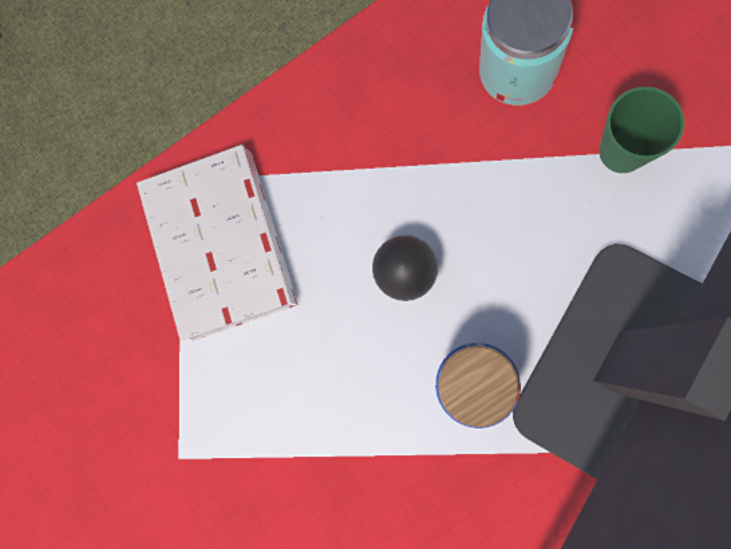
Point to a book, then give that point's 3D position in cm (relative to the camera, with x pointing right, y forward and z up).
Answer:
(216, 244), at (-15.6, 69.6, 3.2)

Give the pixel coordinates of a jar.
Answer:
(478, 384)

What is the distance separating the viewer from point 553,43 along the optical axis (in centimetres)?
58.1

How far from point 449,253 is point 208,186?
0.869ft

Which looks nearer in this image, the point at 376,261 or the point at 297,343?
the point at 376,261

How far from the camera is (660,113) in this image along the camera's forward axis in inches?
24.45

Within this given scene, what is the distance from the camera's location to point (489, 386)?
22.58 inches

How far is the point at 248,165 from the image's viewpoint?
703 mm

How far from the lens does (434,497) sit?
0.667 meters

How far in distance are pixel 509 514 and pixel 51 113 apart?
56.68 inches

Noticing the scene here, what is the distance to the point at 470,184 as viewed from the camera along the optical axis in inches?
27.54

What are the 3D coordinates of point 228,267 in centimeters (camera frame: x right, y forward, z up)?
(-14.3, 69.2, 0.8)

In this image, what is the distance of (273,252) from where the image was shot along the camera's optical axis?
687mm

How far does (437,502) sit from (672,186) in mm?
402

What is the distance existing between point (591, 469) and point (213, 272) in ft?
1.402

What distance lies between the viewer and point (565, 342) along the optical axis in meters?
0.657

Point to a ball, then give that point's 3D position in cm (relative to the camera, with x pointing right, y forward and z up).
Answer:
[404, 268], at (3.8, 63.2, 0.6)

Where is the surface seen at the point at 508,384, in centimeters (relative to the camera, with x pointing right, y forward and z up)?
(12.4, 57.1, -9.6)

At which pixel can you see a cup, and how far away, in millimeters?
(640,129), 665 millimeters

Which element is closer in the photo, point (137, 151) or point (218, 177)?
point (218, 177)

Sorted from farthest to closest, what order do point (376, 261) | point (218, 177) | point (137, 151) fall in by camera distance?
point (137, 151)
point (218, 177)
point (376, 261)
